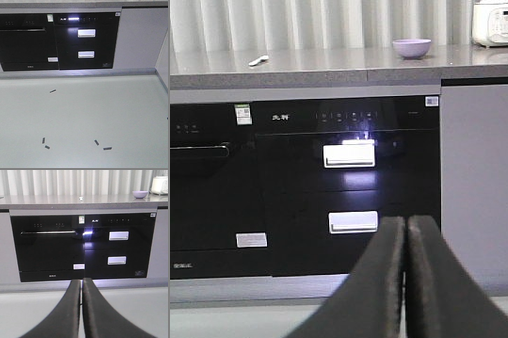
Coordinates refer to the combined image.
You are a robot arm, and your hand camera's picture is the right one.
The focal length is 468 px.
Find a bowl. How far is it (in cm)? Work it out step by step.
Pixel: (412, 47)
Edge pixels: (394, 49), (429, 49)
Span in pixels = 429 - 394 = 35 px
True span ~ 11.7 cm
Distance from the camera = focal length * true span / span in pixels = 468 * 11.7 / 35 = 156.4 cm
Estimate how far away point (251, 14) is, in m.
2.042
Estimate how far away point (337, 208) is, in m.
1.565
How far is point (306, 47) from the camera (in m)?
2.045
